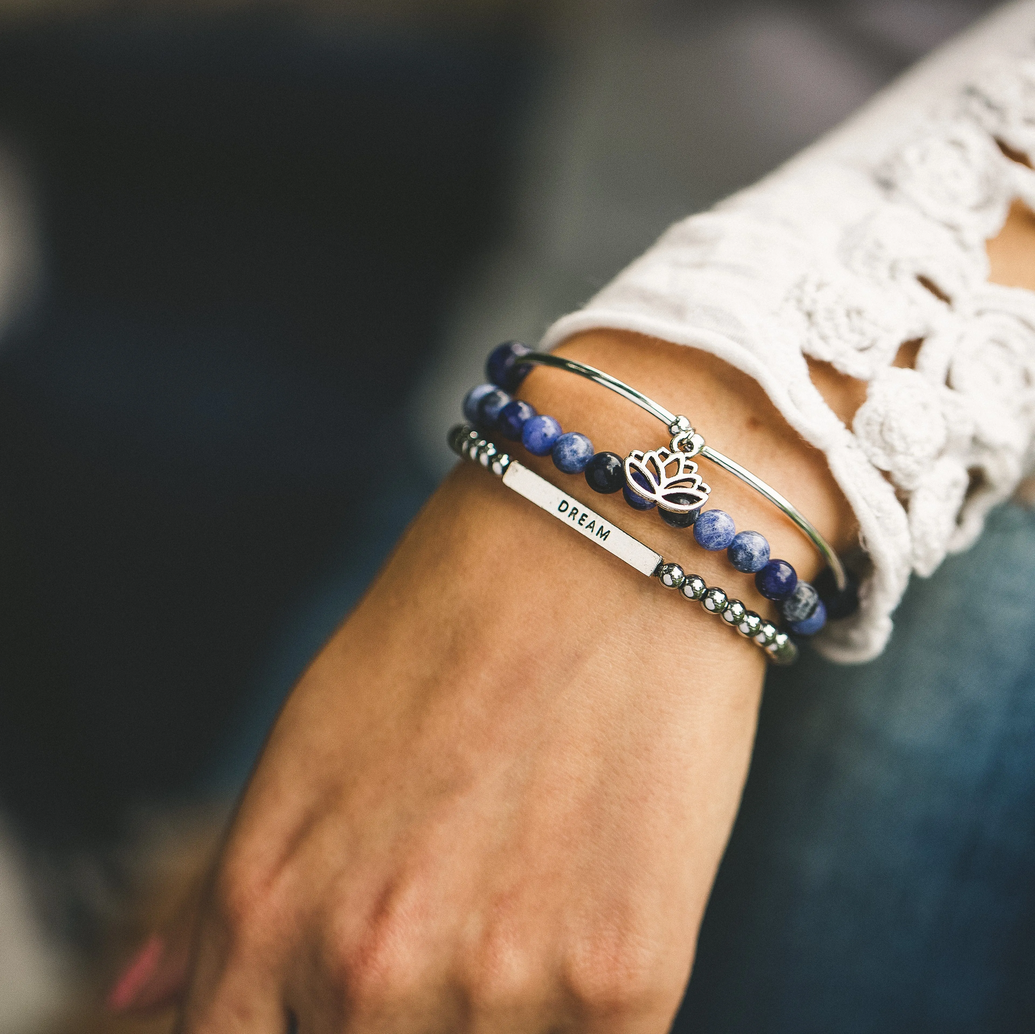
Tell me the actual length of the silver bar charm near (582, 519). A rough figure will do.
=> 3 centimeters
